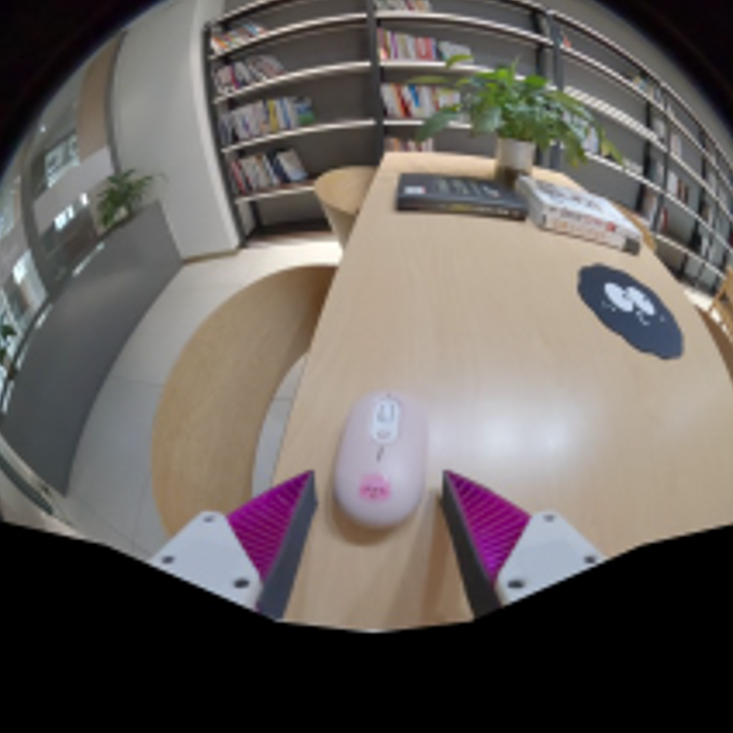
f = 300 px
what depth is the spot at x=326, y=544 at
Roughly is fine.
It's 0.18 m away.
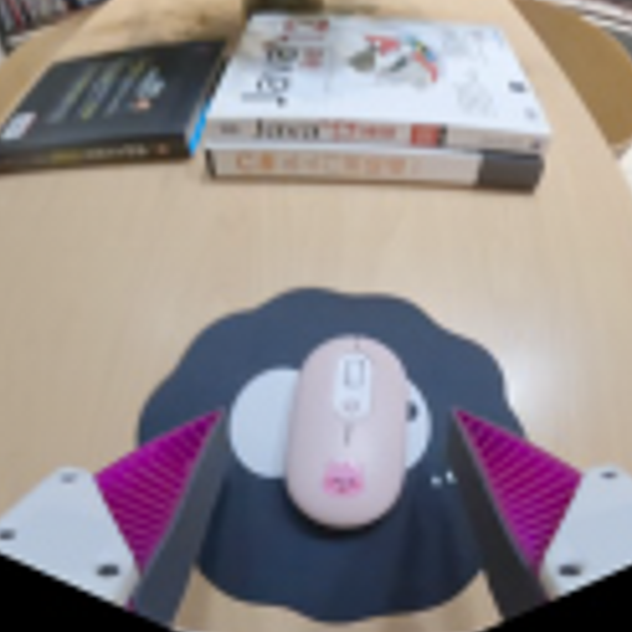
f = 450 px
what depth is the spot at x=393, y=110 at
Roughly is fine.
It's 0.30 m away.
